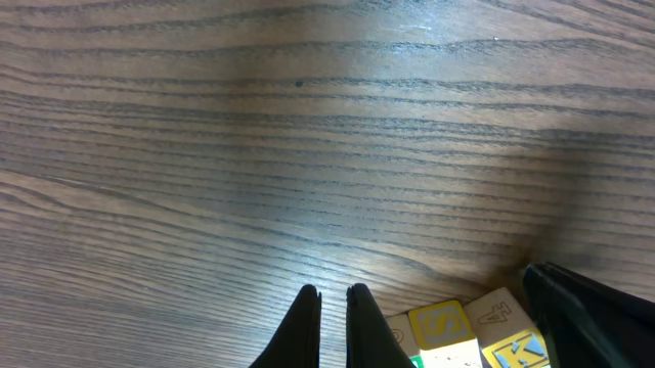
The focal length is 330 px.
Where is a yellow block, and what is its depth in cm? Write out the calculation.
Location: (517, 352)
Edges: (485, 348), (544, 348)
Apparent size = 544 − 485 = 59 px
Real size ≈ 2.8 cm
Depth = focal length × real size ÷ apparent size = 330 × 2.8 ÷ 59 = 15.7 cm
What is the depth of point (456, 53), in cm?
14.4
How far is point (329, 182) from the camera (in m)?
0.17
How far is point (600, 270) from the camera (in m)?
0.19
